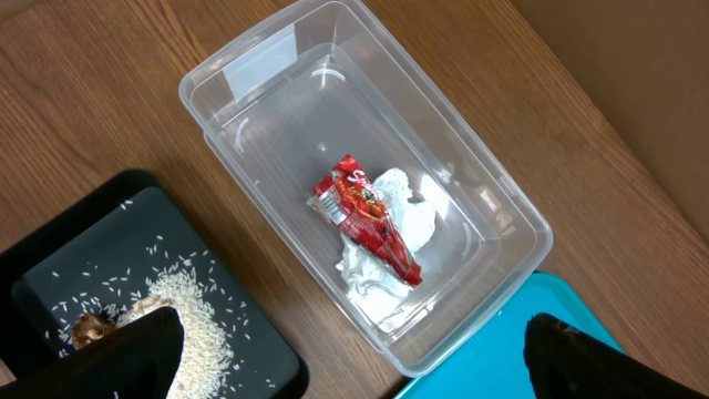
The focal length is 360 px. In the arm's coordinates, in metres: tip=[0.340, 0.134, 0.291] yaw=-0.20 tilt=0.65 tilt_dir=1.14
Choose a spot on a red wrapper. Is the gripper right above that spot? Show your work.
Red wrapper: at (348, 204)
Where the gripper would land: (306, 280)
Offset right in the picture ≈ 0.033 m
Offset up in the picture ≈ 0.072 m
Picture right, in the arm's axes = (cos(yaw), sin(yaw)) = (cos(-0.20), sin(-0.20)) = (0.980, -0.199)
Picture up, in the arm's axes = (-sin(yaw), cos(yaw)) = (0.199, 0.980)
Move = offset right × picture right + offset up × picture up = 0.033 × (0.980, -0.199) + 0.072 × (0.199, 0.980) = (0.047, 0.064) m
Target = tip + move = (0.340, 0.134) + (0.047, 0.064) = (0.387, 0.198) m
Distance to move = √(0.047² + 0.064²) = 0.079 m
Lined up (within 0.02 m)? 0.079 ≥ 0.02, so no
